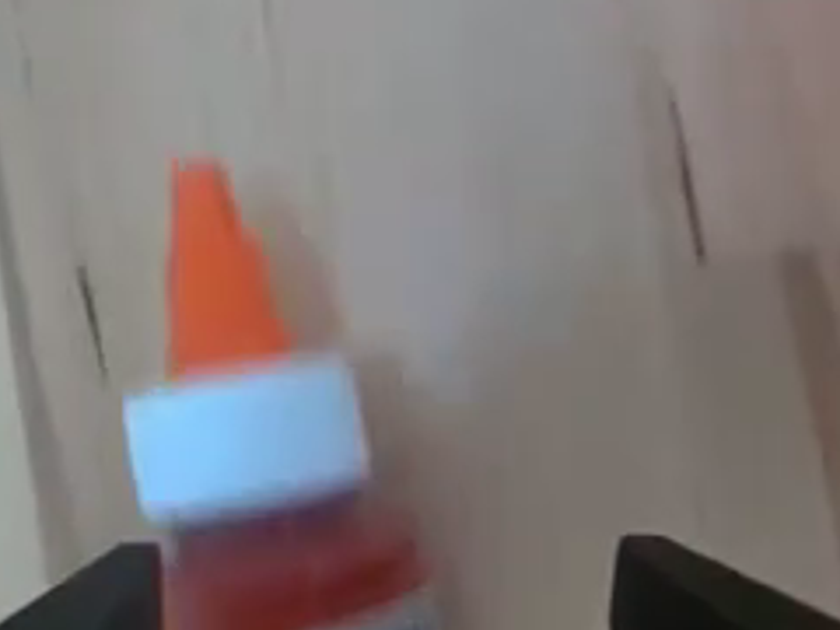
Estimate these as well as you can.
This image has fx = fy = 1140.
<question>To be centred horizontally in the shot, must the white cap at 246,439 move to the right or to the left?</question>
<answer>Right</answer>
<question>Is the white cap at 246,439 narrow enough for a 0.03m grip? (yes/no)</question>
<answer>Yes</answer>
